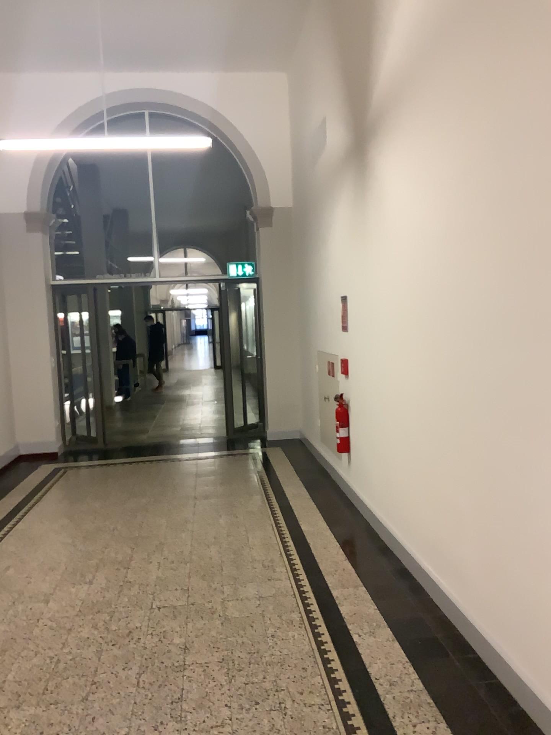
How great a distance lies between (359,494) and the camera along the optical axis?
4.96m

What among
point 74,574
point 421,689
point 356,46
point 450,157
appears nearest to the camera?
point 421,689

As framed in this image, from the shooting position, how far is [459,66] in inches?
107

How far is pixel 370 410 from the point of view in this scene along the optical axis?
4520 mm

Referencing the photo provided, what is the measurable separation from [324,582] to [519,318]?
202cm

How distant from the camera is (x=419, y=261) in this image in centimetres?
337

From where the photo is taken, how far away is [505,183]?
235cm

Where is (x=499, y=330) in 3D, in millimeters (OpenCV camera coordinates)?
(905, -118, 2471)

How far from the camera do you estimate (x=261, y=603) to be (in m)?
3.36

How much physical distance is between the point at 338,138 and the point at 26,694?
423 centimetres

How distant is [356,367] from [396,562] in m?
1.56

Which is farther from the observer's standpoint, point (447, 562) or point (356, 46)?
point (356, 46)

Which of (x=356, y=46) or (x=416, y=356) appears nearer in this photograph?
(x=416, y=356)

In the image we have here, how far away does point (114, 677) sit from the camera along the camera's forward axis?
273 cm

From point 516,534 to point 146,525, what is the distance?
3037mm

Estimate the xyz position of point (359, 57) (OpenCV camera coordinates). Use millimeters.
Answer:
(593, -2121, 4320)

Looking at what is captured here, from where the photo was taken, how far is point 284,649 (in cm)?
289

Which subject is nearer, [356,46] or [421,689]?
[421,689]

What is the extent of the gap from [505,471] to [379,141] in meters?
2.38

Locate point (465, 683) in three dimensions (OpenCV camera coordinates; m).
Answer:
(0.79, 1.34, 2.55)

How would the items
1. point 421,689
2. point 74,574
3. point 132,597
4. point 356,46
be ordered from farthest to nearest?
point 356,46 > point 74,574 > point 132,597 > point 421,689

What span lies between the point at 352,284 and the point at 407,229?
49.6 inches

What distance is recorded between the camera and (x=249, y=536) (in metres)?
4.38
